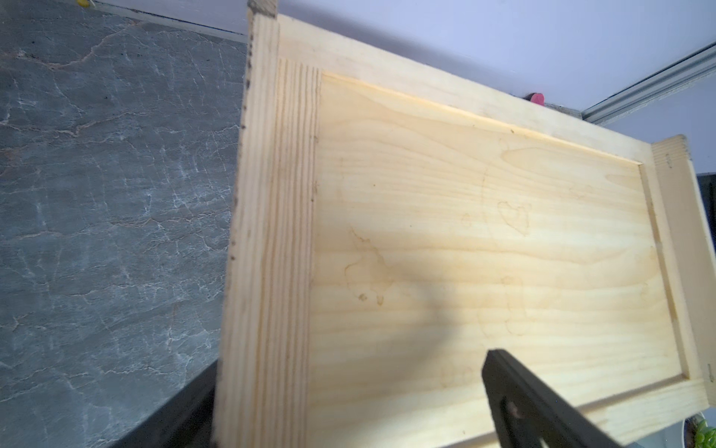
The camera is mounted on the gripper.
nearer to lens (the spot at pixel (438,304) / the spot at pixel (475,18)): The spot at pixel (438,304).
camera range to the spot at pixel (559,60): 0.442 m.
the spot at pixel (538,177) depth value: 0.149 m.
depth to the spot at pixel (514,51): 0.411 m.
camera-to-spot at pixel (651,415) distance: 0.142 m.
